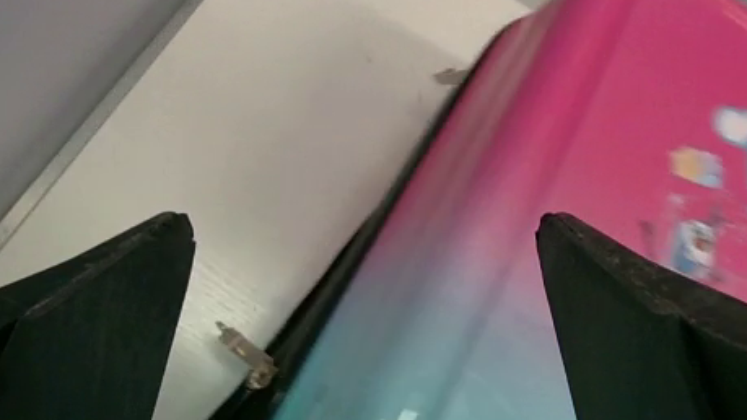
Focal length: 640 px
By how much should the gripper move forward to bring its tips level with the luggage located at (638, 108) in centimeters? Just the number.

11.6

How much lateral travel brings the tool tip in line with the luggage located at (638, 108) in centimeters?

right by 12.1

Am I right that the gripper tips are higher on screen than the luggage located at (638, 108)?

no

